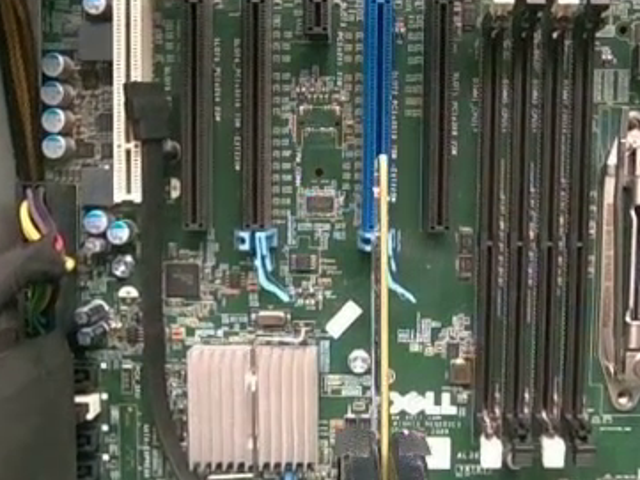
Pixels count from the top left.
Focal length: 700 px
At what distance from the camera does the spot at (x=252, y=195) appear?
approx. 237 mm
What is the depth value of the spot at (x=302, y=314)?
approx. 245 mm
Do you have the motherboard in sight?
yes
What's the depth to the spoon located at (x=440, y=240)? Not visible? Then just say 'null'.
null
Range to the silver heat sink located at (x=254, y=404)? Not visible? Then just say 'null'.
approx. 241 mm
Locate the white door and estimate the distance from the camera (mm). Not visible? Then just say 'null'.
null
